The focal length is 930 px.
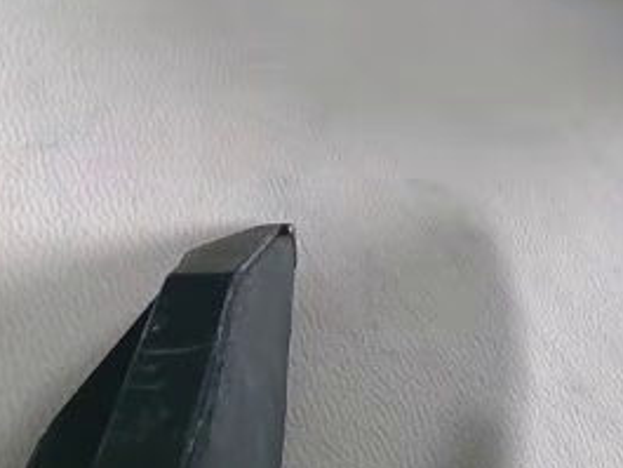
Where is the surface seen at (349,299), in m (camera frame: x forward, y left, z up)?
(0.118, -0.005, -0.008)

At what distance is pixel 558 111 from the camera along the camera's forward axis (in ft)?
0.484

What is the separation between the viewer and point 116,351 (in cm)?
7.7

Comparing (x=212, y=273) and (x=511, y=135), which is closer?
(x=212, y=273)

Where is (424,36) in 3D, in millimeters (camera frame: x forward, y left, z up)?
(146, -18, 31)

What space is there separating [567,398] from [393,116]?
0.046 meters

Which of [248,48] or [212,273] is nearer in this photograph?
[212,273]

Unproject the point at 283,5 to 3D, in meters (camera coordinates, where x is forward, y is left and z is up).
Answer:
(0.136, 0.004, 0.034)

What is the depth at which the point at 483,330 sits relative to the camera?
12.4 centimetres

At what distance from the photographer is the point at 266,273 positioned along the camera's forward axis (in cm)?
9.6

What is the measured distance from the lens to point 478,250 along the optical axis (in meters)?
0.130

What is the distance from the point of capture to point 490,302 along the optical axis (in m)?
0.126

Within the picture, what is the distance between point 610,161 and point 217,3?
6.6 cm

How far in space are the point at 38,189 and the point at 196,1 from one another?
37mm

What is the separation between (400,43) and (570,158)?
0.032m

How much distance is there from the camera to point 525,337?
12.6 cm

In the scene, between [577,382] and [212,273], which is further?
[577,382]

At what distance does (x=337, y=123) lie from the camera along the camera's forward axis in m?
0.130

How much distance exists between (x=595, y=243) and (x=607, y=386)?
23 millimetres

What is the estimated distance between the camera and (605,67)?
15.4 centimetres

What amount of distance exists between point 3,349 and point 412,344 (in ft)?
0.157
